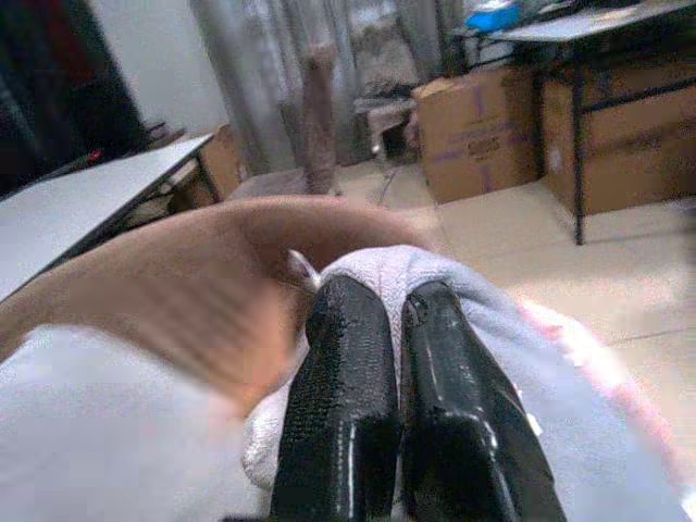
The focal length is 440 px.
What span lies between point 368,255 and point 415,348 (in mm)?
35

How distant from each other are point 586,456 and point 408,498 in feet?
0.143

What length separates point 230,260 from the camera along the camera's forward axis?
2.364ft

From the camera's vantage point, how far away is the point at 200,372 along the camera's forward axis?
24.77 inches

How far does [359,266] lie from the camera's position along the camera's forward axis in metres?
0.093

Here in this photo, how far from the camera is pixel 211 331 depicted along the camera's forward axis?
2.183ft

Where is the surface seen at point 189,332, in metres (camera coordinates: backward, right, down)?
(-0.644, -0.235, 0.104)

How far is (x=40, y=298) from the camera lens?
587 millimetres

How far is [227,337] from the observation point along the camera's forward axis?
2.227 ft

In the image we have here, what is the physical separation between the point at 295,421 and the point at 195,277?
66.3 cm

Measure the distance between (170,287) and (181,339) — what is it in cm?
8.2

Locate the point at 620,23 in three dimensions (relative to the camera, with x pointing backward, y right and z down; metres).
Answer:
(-1.194, 0.722, -0.639)

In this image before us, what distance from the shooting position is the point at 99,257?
0.663 metres

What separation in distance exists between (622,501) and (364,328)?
0.061 m

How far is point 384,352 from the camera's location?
0.070 meters

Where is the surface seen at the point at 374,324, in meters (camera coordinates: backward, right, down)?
(-0.075, 0.004, 0.011)

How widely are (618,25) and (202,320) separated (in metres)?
1.294

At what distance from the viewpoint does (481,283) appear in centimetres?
12.0

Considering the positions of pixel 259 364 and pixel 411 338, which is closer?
pixel 411 338
